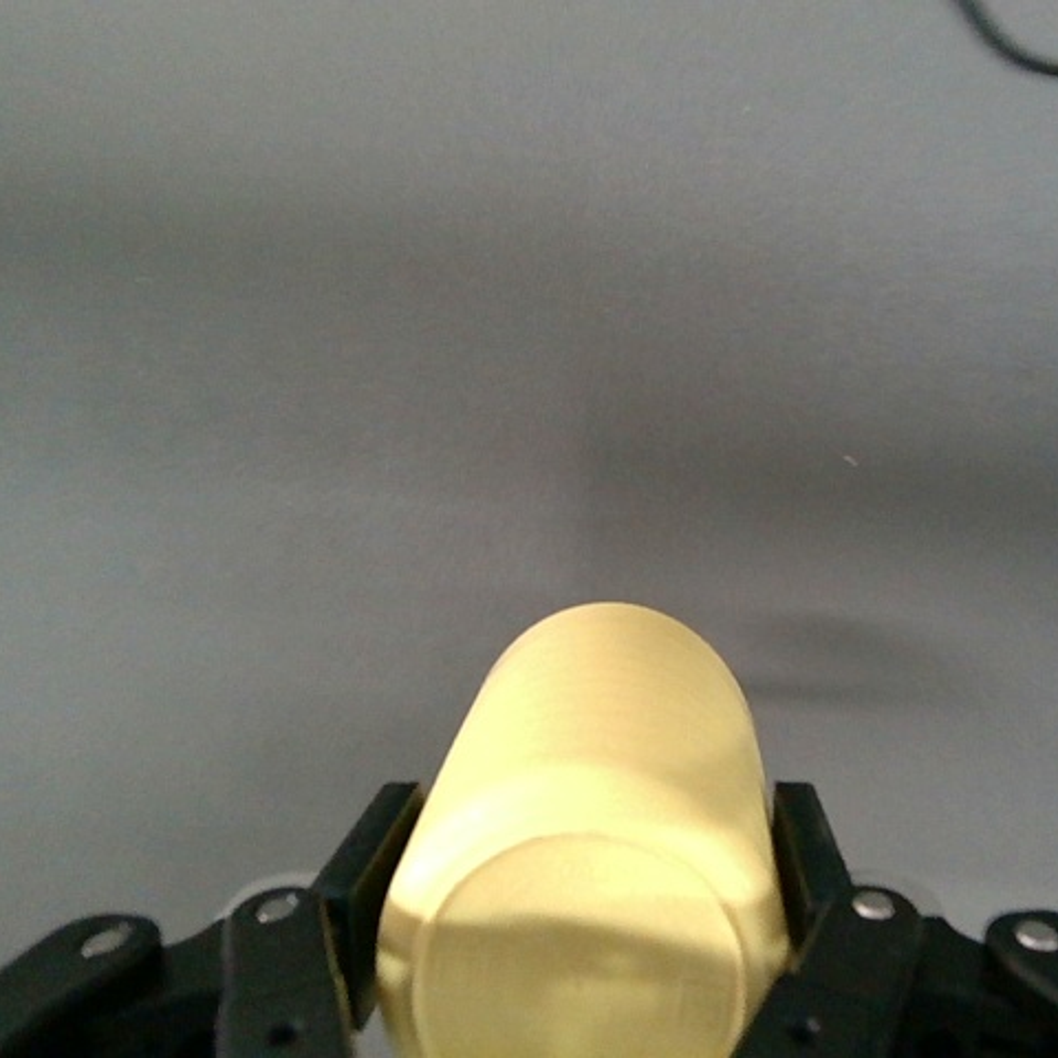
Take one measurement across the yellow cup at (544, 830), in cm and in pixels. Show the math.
Real span ≈ 5.3 cm
Edges: (415, 830), (768, 830)
Span in the image = 768 - 415 = 353 px
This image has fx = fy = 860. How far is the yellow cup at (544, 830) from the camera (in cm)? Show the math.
Depth = focal length × real span / span in the image = 860 × 5.3 / 353 = 12.9 cm
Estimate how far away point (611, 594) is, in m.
0.284
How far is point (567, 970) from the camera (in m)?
0.119
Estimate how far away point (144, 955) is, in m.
0.105
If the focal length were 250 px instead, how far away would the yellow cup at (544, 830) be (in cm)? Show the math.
Depth = focal length × real span / span in the image = 250 × 5.3 / 353 = 3.8 cm
